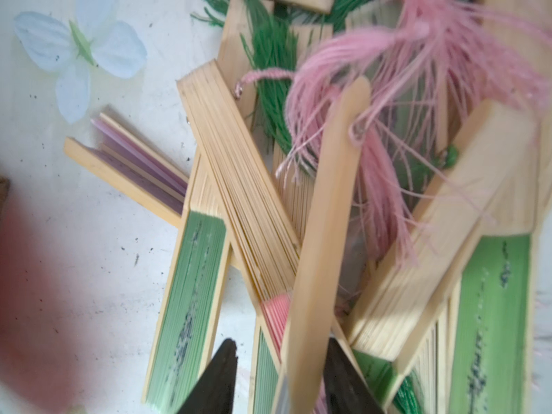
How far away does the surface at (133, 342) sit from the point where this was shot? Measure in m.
0.196
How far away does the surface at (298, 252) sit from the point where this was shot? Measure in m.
0.099
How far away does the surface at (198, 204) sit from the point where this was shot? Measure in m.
0.120
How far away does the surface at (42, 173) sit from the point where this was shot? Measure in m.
0.198
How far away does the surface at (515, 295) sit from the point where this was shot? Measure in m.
0.094
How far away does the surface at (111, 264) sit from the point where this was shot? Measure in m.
0.190
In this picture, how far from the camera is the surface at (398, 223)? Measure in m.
0.090
